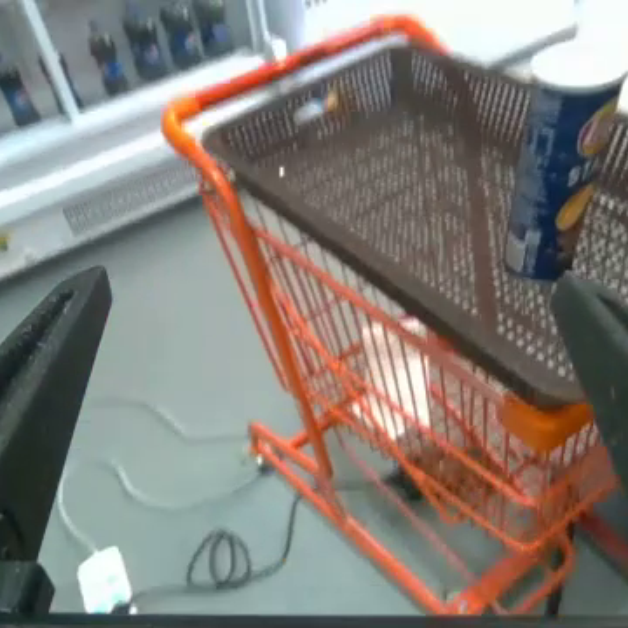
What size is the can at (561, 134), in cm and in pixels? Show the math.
Actual span ≈ 20.7 cm
Opposite edges: (525, 276), (585, 43)
Span in the image = √((585 − 525)² + (276 − 43)²) = 241 px
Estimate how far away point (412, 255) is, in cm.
63.5
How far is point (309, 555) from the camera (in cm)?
116.1
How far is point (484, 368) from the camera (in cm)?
44.7
